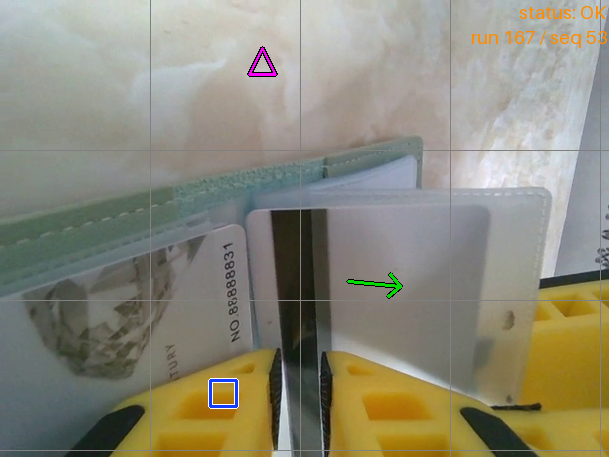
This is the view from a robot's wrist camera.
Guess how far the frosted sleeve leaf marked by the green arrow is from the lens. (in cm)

8.9

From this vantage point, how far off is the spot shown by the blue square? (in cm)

7.0

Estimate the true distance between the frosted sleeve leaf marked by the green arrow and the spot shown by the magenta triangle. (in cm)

6.1

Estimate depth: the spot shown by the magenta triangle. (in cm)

8.5

